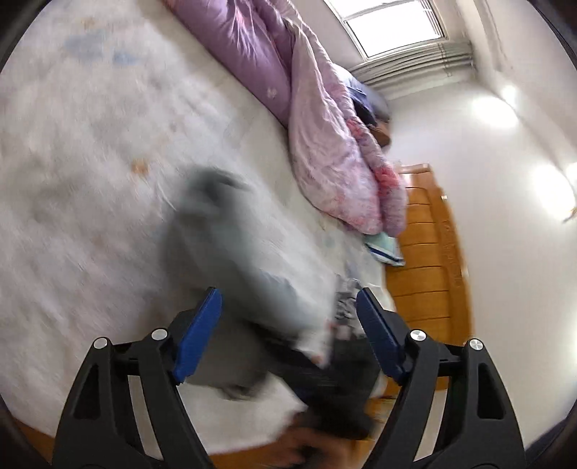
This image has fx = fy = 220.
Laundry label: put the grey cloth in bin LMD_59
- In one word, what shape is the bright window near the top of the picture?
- Rectangular
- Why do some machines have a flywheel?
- To store energy and smooth rotation
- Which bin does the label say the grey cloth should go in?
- The label says it should go in bin LMD_59.
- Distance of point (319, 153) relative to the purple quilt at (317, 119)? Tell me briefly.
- Looks like 0.103 m.
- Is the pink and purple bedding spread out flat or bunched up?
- Bunched up
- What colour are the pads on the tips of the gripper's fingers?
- The pads on the gripper's fingertips are blue.
